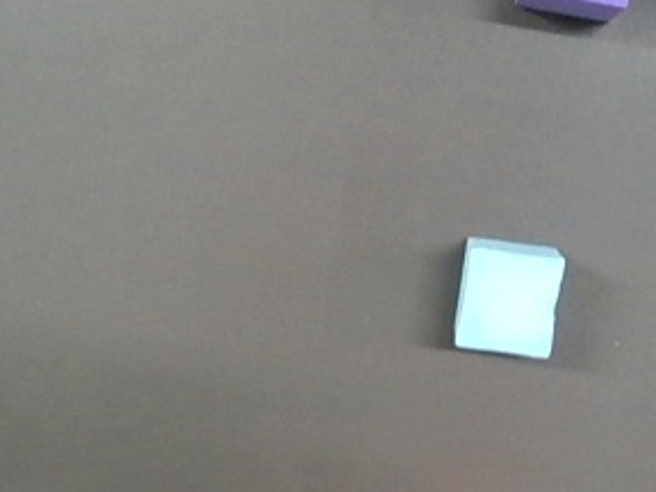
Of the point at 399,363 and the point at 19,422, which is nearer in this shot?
the point at 399,363

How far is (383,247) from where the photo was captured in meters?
0.599

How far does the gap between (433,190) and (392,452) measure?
185 mm

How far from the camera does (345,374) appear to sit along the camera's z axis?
0.612m

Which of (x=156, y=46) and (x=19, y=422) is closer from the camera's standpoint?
(x=156, y=46)

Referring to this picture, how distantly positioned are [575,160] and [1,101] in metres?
0.393

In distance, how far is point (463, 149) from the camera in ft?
1.920

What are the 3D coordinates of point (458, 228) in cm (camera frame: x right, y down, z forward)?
(8.8, -1.1, 59.1)

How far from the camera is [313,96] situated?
1.955 ft

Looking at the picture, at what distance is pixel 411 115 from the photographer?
58.8cm

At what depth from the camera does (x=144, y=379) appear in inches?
24.93

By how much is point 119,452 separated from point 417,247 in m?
0.265

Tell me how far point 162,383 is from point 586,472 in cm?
30.6

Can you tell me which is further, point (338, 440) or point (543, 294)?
point (338, 440)

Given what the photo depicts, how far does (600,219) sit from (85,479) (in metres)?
0.413

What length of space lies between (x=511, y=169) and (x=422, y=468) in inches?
8.48

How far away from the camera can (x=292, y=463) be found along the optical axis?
2.047 feet

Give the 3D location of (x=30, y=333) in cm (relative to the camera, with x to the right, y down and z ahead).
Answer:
(-21.5, 6.4, 64.2)

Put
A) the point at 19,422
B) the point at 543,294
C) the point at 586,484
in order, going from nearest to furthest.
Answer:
the point at 543,294 < the point at 586,484 < the point at 19,422

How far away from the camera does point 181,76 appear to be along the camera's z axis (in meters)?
0.607

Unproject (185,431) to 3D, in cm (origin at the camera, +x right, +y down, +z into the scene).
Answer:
(-10.3, 13.5, 63.3)

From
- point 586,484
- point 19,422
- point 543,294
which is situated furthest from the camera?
point 19,422

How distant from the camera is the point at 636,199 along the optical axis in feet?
1.878
